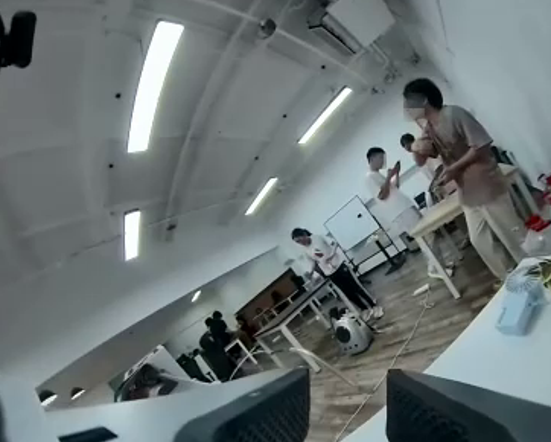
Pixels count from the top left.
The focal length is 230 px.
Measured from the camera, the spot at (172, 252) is 5.668 m away.
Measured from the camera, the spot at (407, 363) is 1.357 m away.
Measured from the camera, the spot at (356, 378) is 1.684 m away.
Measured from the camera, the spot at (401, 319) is 2.093 m away.
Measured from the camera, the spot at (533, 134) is 1.229 m away.
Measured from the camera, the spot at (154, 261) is 5.395 m away.
